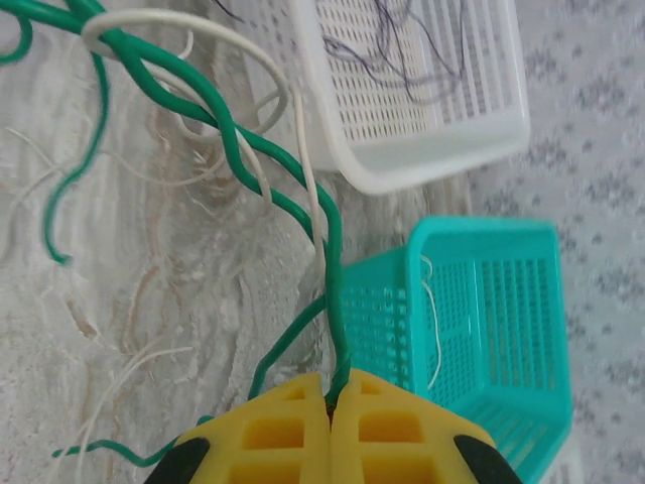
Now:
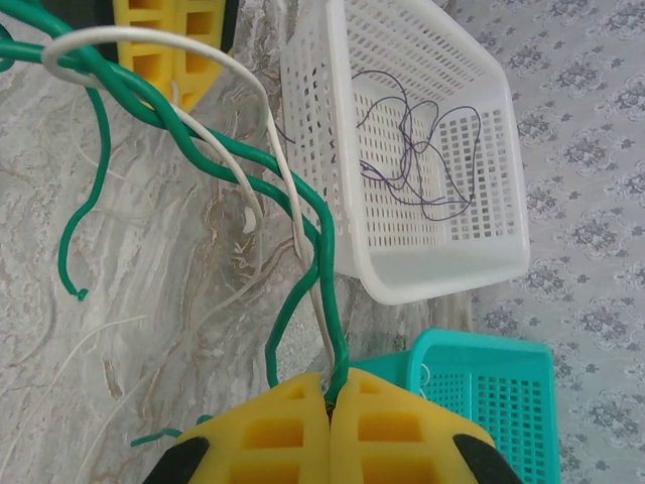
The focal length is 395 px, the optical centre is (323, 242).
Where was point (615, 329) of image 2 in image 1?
[622, 194]
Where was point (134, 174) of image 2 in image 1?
[46, 81]
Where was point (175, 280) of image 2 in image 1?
[131, 203]
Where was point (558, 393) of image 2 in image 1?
[564, 268]
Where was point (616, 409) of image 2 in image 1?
[622, 276]
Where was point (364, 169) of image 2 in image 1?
[333, 49]
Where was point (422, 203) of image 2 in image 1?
[407, 84]
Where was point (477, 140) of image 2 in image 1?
[463, 0]
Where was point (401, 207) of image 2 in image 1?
[383, 91]
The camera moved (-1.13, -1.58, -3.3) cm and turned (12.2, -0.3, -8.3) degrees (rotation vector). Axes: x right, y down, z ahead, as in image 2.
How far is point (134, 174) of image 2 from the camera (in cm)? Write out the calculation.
In image 1: (46, 81)
Lens distortion: small
Corrected for the turn = (46, 81) rotated by (-12.2, 0.3, 8.3) degrees = (86, 138)
Disparity in x = 86 − 134 = -48 px
Pixels from centre = 86 − 323 = -237 px
Depth = (focal length × move right − pixels from centre × move ahead) / disparity = (395 × (-1.13) − (-237) × (-3.3)) / (-48) = (-446.35 − 782.1) / (-48) = -1228.45 / (-48) = 25.6 cm
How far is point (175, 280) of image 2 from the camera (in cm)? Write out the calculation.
In image 1: (131, 203)
Lens distortion: small
Corrected for the turn = (131, 203) rotated by (-12.2, 0.3, 8.3) degrees = (136, 260)
Disparity in x = 136 − 175 = -39 px
Pixels from centre = 136 − 323 = -187 px
Depth = (focal length × move right − pixels from centre × move ahead) / disparity = (395 × (-1.13) − (-187) × (-3.3)) / (-39) = (-446.35 − 617.1) / (-39) = -1063.45 / (-39) = 27.3 cm
